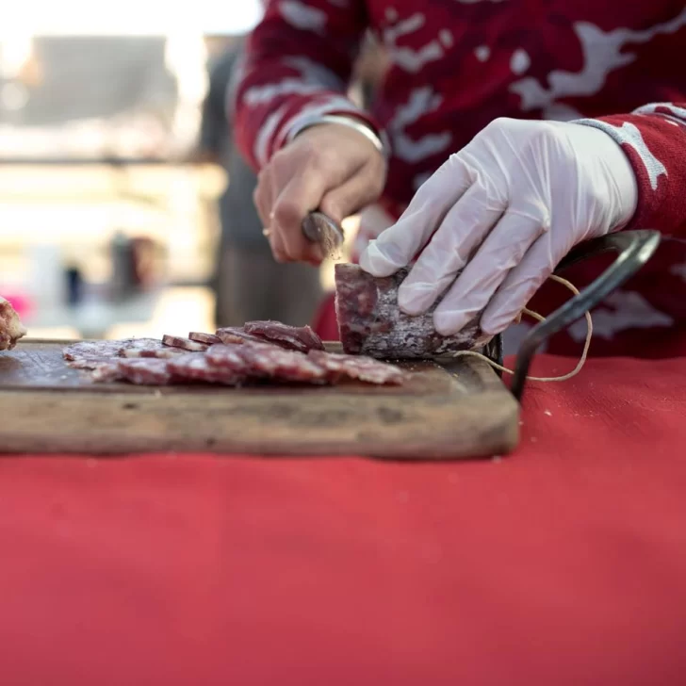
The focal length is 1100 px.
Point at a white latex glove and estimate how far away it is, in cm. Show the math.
Location: (503, 219)
Opposite edges: (400, 290), (616, 143)
Size in pixels = √((616 − 400)² + (290 − 143)²) = 261 px
Physical size ≈ 15.7 cm
Distance from the camera = focal length × physical size / size in pixels = 1100 × 15.7 / 261 = 66.2 cm
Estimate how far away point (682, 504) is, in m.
0.534
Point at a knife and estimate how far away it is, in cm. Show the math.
Location: (324, 234)
Opposite edges: (308, 214), (339, 257)
Size in pixels = √((339 − 308)² + (257 − 214)²) = 53 px
Physical size ≈ 3.7 cm
Distance from the camera = focal length × physical size / size in pixels = 1100 × 3.7 / 53 = 76.8 cm
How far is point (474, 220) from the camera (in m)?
0.662
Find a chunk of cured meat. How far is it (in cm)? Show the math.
Location: (388, 322)
Opposite edges: (335, 296), (479, 347)
Size in pixels = √((479 − 335)² + (347 − 296)²) = 153 px
Physical size ≈ 9.5 cm
Distance from the camera = focal length × physical size / size in pixels = 1100 × 9.5 / 153 = 68.3 cm
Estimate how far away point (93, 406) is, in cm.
60.1
